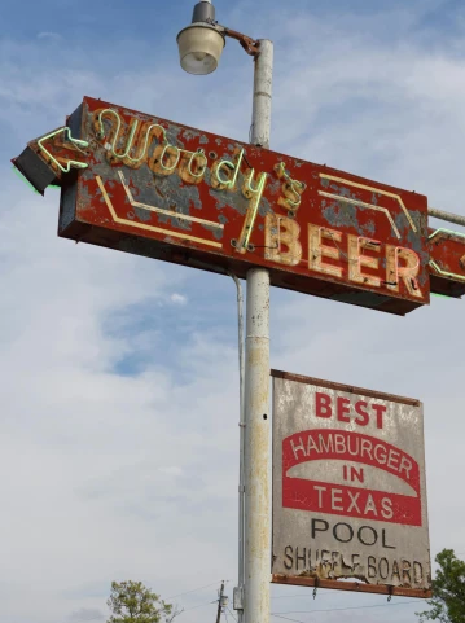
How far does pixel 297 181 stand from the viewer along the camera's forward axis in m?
7.51

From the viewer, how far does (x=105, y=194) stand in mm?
6827

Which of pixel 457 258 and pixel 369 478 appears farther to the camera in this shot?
pixel 457 258

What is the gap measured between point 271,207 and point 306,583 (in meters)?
2.82

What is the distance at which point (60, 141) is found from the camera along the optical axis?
6.81 meters

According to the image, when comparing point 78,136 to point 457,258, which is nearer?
point 78,136

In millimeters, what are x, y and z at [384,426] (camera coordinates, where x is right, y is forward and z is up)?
(1168, 7272, -888)

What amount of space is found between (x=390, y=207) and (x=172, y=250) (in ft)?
6.60

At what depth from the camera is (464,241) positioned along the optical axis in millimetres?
8449

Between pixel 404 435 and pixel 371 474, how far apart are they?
18.6 inches

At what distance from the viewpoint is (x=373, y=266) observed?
25.3 feet

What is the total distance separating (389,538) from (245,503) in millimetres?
1331

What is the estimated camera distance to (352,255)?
7653 mm

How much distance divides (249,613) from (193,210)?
115 inches

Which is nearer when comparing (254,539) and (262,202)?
(254,539)

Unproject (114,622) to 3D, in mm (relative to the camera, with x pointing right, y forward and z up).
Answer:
(-8348, 66393, -21988)

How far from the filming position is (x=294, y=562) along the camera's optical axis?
6473 millimetres

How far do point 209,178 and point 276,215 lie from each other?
0.60 metres

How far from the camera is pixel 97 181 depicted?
22.5 feet

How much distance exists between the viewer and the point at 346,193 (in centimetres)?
775

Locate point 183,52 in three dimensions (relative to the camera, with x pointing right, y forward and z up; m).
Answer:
(-0.37, 7.25, 1.95)
